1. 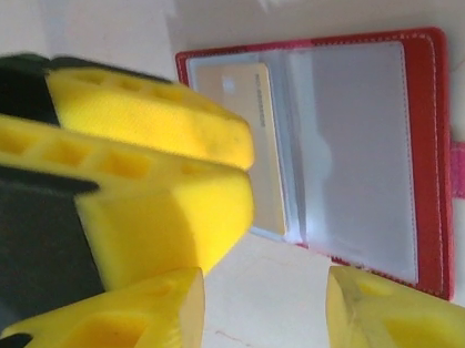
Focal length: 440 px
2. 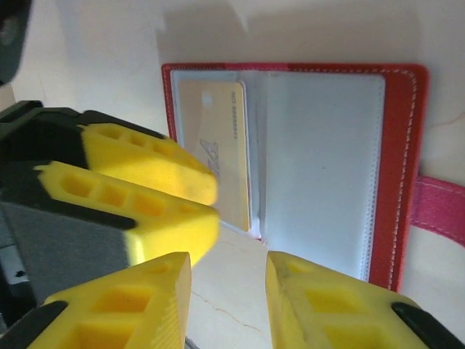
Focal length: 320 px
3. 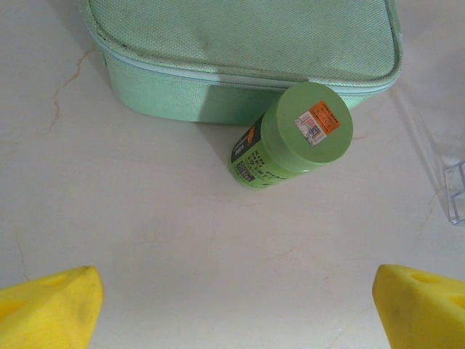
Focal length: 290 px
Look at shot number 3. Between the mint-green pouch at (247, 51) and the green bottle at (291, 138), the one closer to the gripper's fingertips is the green bottle.
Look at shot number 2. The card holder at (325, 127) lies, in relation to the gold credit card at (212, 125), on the right side of it in the image.
